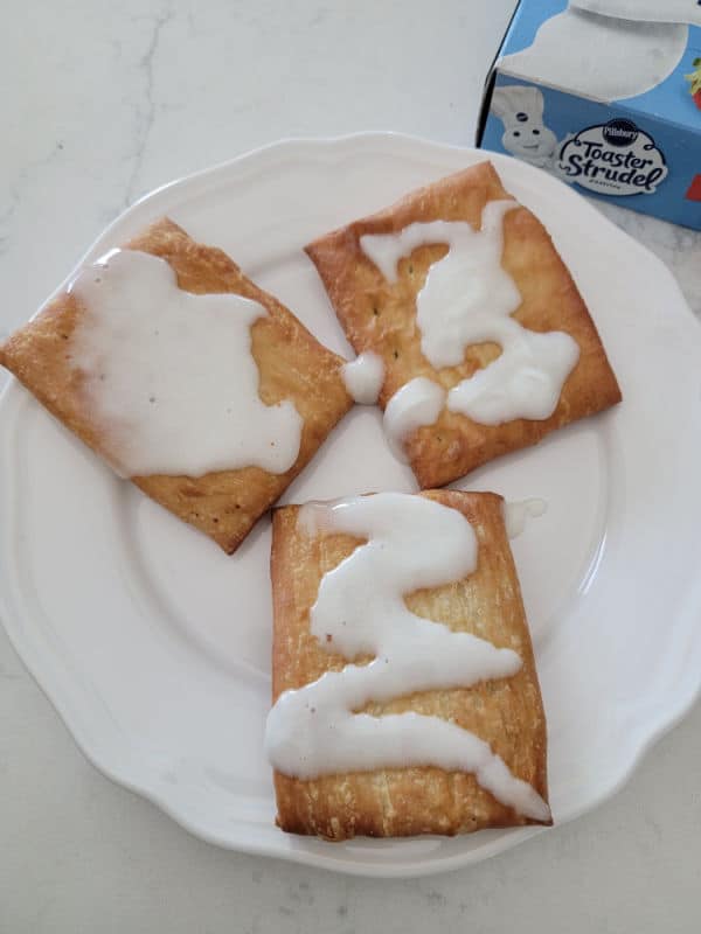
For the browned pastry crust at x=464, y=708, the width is 8.2 cm.
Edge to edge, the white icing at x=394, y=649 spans 8.6 cm.
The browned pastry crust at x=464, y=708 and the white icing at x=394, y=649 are 2.8 cm apart.
